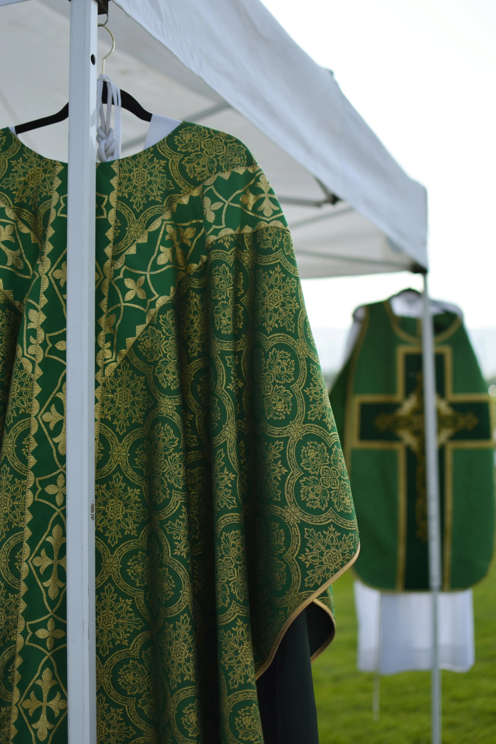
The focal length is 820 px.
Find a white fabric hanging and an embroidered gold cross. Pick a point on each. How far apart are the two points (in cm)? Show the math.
White fabric hanging: pixel (413, 630), depth ≈ 291.7 cm
Embroidered gold cross: pixel (416, 437), depth ≈ 293.5 cm
Difference in the image plane ≈ 68.8 cm
Depth difference = 293.5 - 291.7 = 1.8 cm
Total distance = √(difference in the image plane² + depth difference²) = √(68.8² + 1.8²) = 68.8 cm
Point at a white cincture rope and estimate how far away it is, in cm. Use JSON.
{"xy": [105, 126], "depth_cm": 125.1}
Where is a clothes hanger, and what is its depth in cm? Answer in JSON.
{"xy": [64, 111], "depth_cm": 131.5}
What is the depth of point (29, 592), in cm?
110.3
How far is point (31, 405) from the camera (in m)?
1.14
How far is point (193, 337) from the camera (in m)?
1.25
